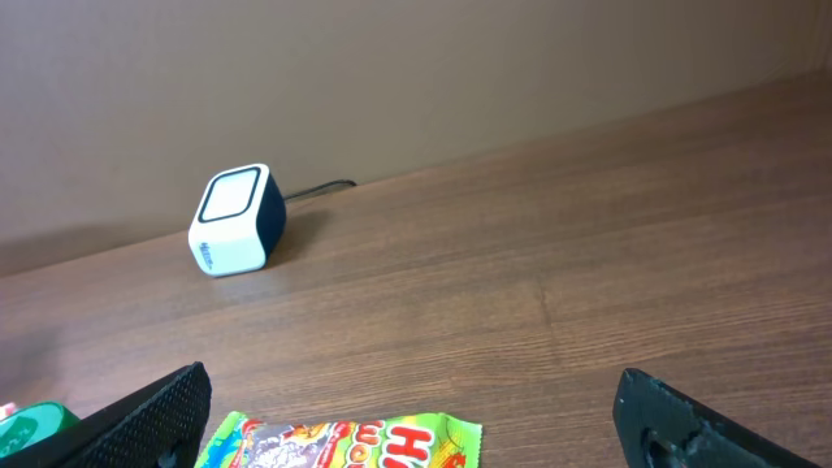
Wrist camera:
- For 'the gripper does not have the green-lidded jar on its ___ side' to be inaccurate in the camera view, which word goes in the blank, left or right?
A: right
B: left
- B
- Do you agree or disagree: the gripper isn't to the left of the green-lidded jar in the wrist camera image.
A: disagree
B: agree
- B
